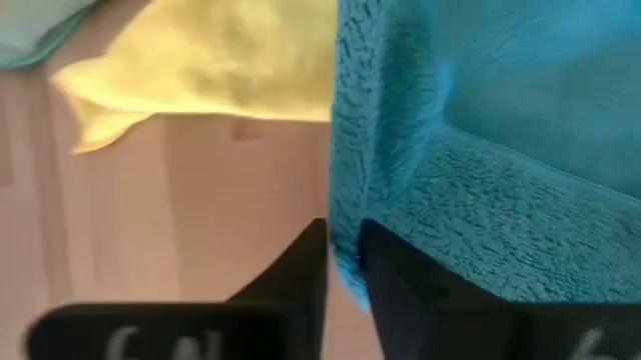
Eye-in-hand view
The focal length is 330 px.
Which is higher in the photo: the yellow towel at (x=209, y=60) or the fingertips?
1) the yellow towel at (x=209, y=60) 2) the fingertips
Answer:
1)
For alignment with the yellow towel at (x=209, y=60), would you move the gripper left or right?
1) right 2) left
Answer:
2)
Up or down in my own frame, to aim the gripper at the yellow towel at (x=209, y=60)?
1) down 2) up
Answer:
2)
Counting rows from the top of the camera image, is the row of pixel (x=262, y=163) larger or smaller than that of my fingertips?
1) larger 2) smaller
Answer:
2)
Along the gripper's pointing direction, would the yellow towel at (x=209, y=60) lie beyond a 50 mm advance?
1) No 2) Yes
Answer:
2)
